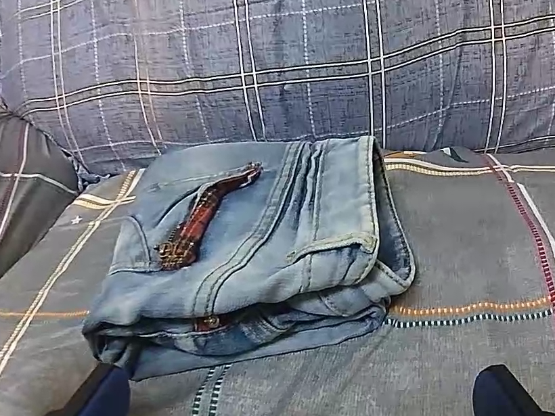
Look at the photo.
the jeans near x=250, y=250 breadth (centimetres): 21.5
